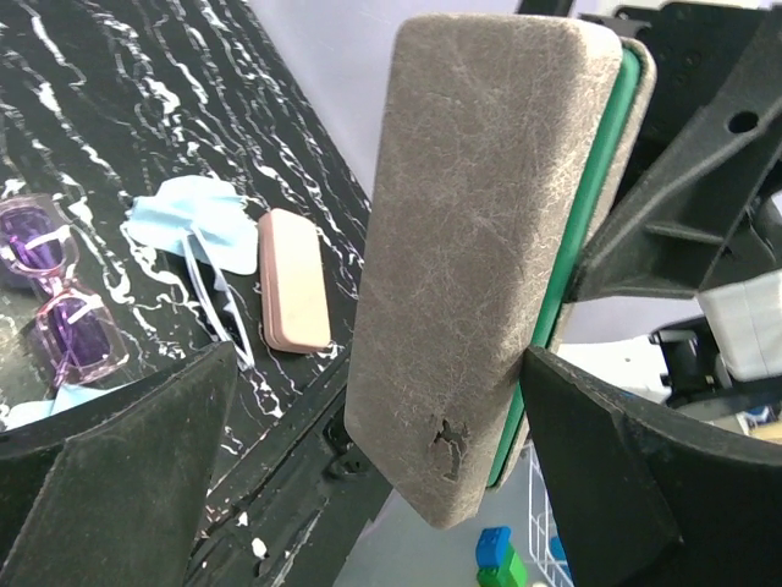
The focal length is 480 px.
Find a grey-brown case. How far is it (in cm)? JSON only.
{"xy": [497, 98], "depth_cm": 11.8}
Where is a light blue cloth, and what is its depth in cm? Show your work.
Location: (188, 201)
Edge pixels: (136, 198), (256, 236)
Size in pixels = √((256 − 136)² + (236 − 198)²) = 126 px
True size ≈ 13.2 cm
Depth = focal length × true size ÷ size in pixels = 480 × 13.2 ÷ 126 = 50.3 cm
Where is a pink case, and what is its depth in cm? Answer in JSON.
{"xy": [295, 305], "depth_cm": 51.0}
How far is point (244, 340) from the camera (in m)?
0.46
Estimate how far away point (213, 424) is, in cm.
13.0
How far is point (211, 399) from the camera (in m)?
0.13
